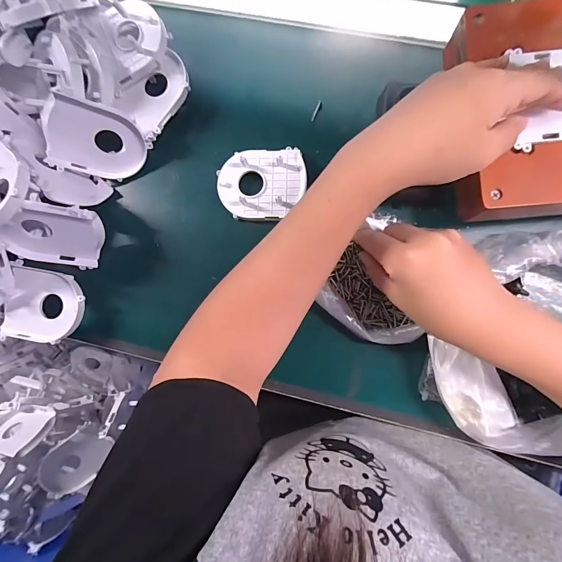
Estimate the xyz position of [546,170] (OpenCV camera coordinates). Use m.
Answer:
(0.192, -0.080, 0.248)

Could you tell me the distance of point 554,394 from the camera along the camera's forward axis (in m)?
0.230

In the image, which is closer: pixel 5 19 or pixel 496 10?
pixel 496 10

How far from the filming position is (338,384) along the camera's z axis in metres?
0.316

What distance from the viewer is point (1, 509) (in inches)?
16.48

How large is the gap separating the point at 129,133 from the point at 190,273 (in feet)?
0.453

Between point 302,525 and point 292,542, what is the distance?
0.011 metres

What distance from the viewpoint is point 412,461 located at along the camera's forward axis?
0.274 m

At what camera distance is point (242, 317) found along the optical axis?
251 mm

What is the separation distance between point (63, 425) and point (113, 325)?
0.822 feet

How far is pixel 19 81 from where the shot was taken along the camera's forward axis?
31.8 centimetres

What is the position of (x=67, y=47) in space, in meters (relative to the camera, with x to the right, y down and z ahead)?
(-0.176, -0.191, 0.281)

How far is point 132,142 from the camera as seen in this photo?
0.318m

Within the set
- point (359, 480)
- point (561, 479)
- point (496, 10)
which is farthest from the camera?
point (561, 479)

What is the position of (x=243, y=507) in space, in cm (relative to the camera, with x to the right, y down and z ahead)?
(-2.0, 12.4, 18.7)

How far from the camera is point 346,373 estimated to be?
0.315 meters

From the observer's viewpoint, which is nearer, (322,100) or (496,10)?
(496,10)

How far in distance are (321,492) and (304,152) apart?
0.271m

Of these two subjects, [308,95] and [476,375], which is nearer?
[476,375]

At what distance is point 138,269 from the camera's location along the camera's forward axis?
13.40 inches

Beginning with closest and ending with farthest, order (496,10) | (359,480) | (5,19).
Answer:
(359,480) < (496,10) < (5,19)

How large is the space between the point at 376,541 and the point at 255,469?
0.262 feet

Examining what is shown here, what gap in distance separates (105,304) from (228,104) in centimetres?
23.0
